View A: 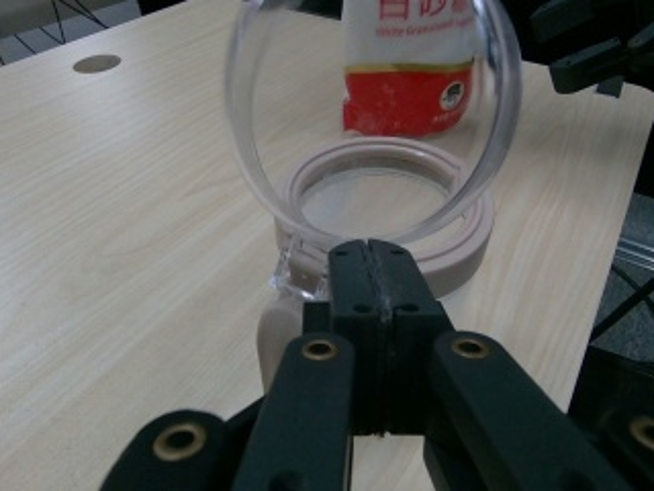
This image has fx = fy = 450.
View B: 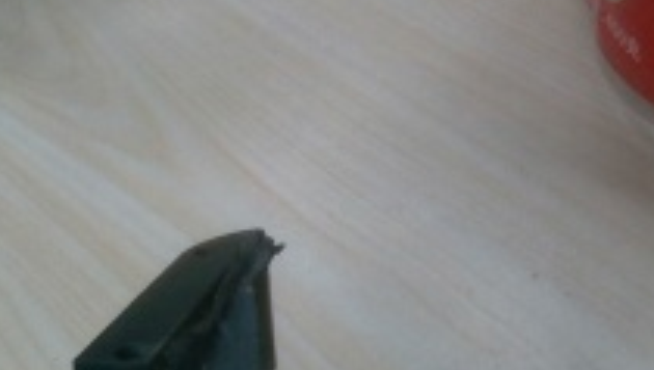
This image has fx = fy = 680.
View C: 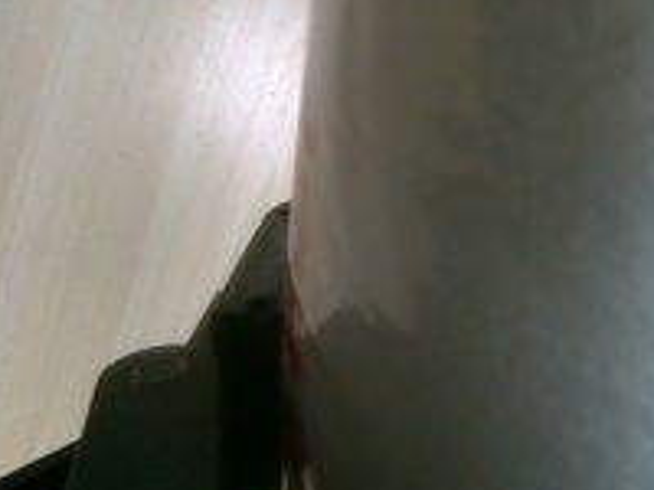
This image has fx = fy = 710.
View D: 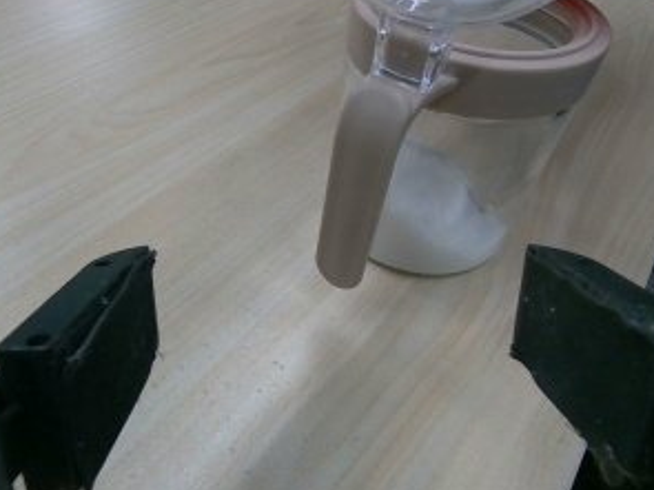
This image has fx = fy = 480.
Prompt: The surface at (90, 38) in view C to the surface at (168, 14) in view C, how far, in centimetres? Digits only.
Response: 3.1

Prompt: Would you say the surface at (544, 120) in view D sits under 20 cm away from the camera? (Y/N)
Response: Y

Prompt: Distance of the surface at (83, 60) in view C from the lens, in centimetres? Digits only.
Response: 20.0

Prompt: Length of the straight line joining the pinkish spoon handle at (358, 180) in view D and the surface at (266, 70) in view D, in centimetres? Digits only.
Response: 19.4

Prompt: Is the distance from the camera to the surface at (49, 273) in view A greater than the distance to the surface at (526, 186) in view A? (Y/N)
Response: N

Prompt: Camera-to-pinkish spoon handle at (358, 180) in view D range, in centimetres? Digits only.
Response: 13.3

